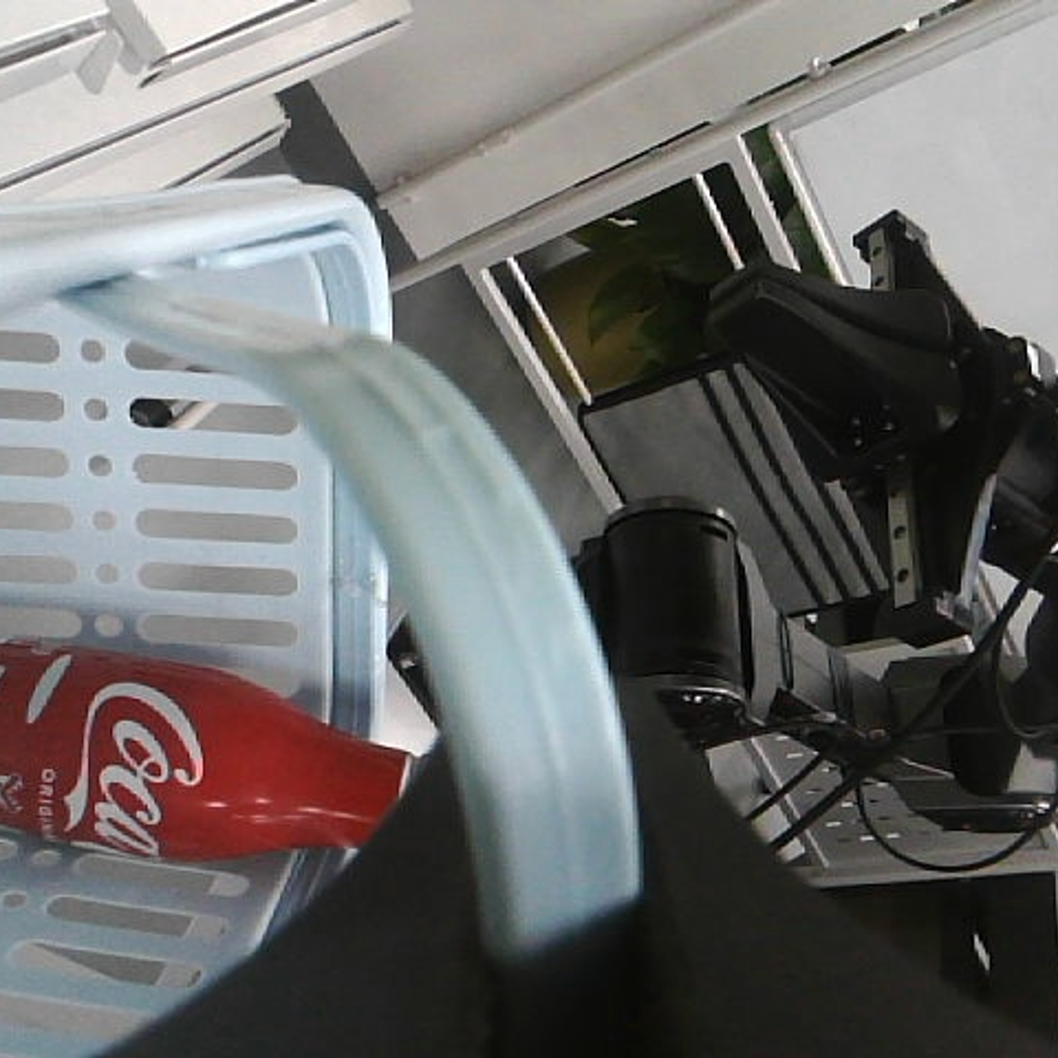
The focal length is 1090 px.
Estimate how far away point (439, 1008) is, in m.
0.064
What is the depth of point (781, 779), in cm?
62.8
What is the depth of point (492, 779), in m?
0.079
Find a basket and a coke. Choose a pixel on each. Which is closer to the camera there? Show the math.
Basket: pixel (31, 512), depth ≈ 32.2 cm
Coke: pixel (111, 750), depth ≈ 28.5 cm
Comparison: 28.5 < 32.2
Closer: coke
